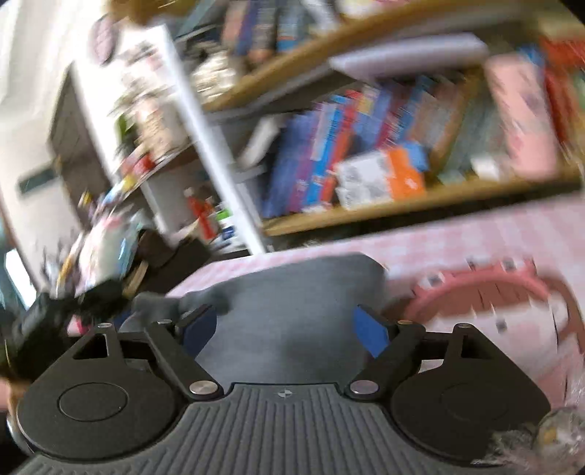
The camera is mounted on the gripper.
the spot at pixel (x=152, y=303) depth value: 8.9 in
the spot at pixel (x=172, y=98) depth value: 21.0 in
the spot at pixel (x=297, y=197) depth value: 22.4 in
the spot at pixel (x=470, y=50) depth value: 8.6 in
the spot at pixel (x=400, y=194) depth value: 15.7 in
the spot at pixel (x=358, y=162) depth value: 16.2 in
